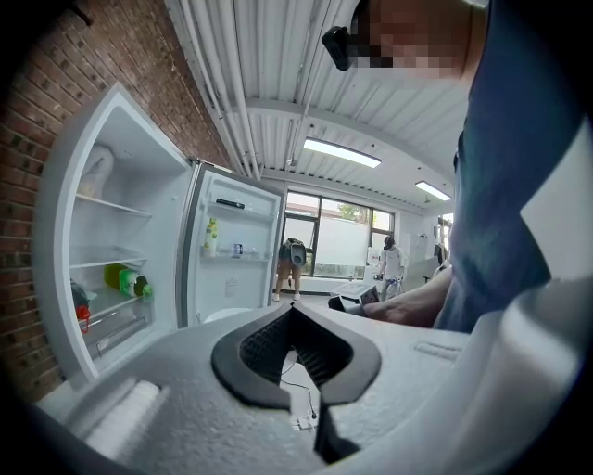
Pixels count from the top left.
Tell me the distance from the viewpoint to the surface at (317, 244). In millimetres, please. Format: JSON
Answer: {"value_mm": 3133}
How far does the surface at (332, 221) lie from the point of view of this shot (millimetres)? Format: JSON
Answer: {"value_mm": 3199}
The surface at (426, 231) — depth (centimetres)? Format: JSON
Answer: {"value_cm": 317.6}
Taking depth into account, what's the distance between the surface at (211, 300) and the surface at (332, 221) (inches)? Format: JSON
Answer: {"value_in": 117.7}
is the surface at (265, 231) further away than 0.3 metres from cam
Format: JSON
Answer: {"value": true}
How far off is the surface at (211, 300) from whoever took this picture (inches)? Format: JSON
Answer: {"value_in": 22.2}
